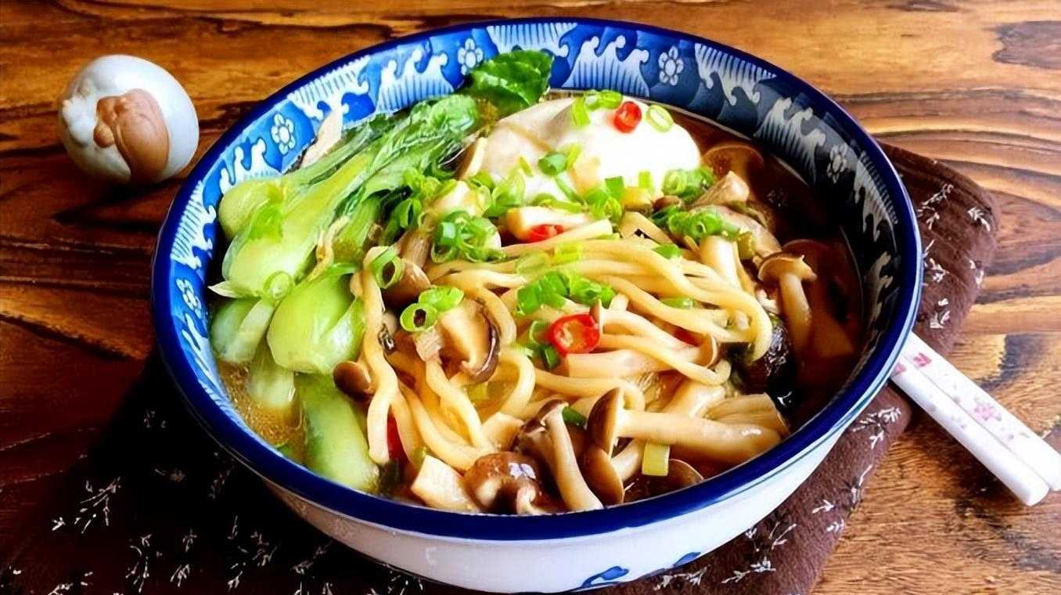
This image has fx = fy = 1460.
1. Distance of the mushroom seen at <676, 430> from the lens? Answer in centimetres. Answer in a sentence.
Seen from the camera, the mushroom seen at <676, 430> lies at a depth of 33.5 cm.
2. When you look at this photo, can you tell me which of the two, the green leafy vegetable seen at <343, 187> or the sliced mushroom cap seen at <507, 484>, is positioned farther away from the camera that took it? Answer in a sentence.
Of the green leafy vegetable seen at <343, 187> and the sliced mushroom cap seen at <507, 484>, the one sitting further away is the green leafy vegetable.
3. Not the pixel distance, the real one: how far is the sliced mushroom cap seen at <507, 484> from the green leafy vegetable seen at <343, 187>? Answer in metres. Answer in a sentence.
Going straight from the sliced mushroom cap seen at <507, 484> to the green leafy vegetable seen at <343, 187> covers 0.105 m.
